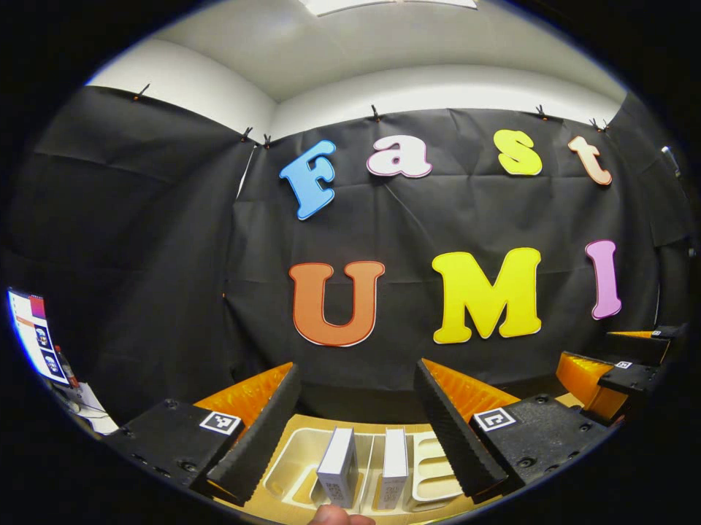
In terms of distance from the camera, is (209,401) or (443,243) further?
(443,243)

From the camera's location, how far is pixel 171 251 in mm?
560

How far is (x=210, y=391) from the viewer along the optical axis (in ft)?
1.916

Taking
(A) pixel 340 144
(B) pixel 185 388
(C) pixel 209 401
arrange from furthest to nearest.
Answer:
(A) pixel 340 144, (B) pixel 185 388, (C) pixel 209 401

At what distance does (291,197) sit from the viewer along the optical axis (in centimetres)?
75.9

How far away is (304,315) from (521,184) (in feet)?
2.695

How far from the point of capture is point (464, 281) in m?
0.556

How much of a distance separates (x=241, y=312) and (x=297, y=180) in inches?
21.82

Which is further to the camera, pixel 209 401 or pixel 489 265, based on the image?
pixel 489 265

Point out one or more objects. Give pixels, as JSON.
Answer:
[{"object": "lit screen", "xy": [36, 337]}, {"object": "cream slotted bookshelf", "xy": [434, 462]}]

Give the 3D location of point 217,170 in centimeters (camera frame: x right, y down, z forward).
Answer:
(-50.2, -39.2, 71.3)

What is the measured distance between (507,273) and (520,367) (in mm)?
340

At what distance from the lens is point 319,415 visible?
0.617m

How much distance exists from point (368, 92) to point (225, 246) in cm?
126.6

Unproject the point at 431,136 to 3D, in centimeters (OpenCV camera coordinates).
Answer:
(28.0, -50.3, 67.2)

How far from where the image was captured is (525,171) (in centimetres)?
55.2

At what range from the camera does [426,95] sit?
930 mm

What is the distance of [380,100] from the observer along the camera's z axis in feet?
3.359
